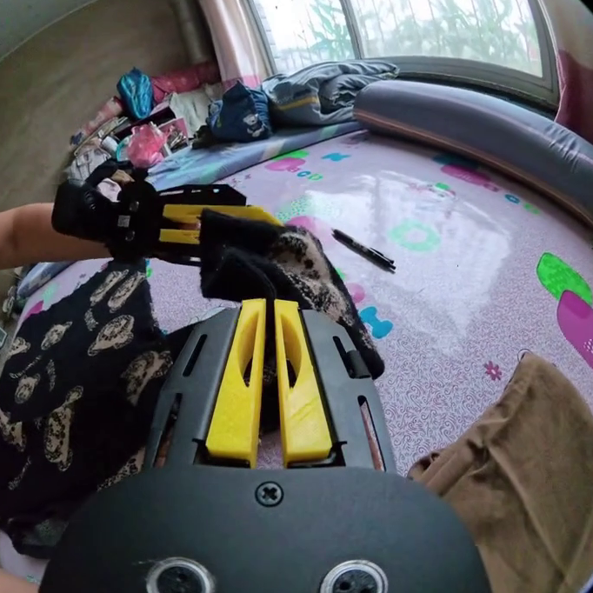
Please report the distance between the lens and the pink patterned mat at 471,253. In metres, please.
0.405m
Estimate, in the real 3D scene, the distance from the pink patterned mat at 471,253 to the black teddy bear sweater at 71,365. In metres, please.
0.852m
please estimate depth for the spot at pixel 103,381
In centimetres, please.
33.5cm
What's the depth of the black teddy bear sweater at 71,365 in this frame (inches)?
14.7in
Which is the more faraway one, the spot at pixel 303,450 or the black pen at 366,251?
the black pen at 366,251
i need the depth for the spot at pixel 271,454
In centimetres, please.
25.3cm
